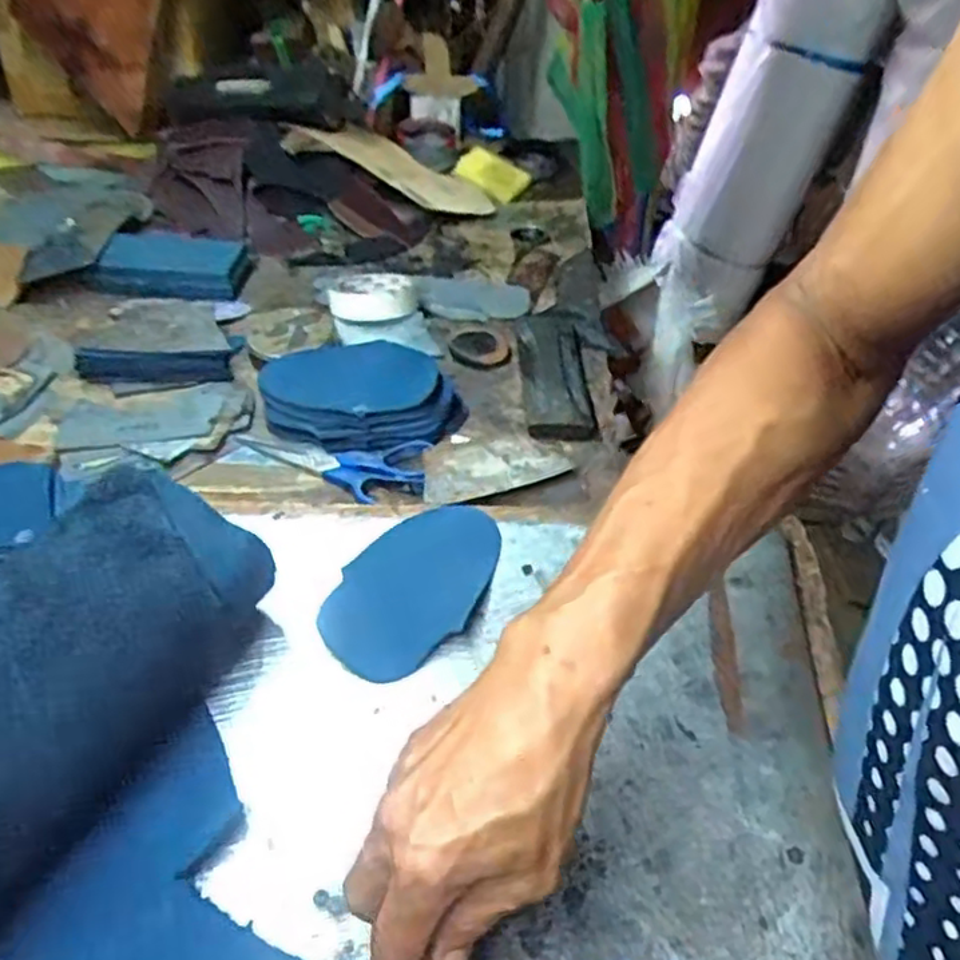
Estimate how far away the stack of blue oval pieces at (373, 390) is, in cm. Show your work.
Endpoints: (263, 408), (458, 395)
Physical span ≈ 15.6 cm
Span in pixels = √((458 - 263)² + (408 - 395)²) = 195 px
Focal length ≈ 810 px
Depth = focal length × physical span / span in pixels = 810 × 15.6 / 195 = 64.8 cm
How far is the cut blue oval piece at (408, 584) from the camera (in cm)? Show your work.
Endpoints: (333, 657), (495, 522)
Physical span ≈ 13.3 cm
Span in pixels = √((495 - 333)² + (657 - 522)²) = 211 px
Depth = focal length × physical span / span in pixels = 810 × 13.3 / 211 = 51.1 cm
